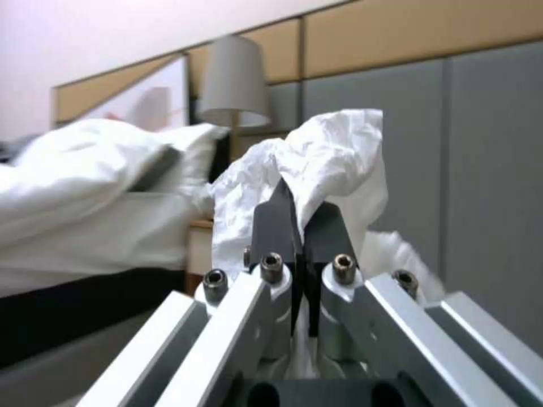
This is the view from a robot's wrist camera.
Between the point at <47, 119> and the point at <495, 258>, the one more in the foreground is the point at <495, 258>.
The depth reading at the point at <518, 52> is 84.5 centimeters.
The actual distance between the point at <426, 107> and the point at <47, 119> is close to 260.2 centimeters.
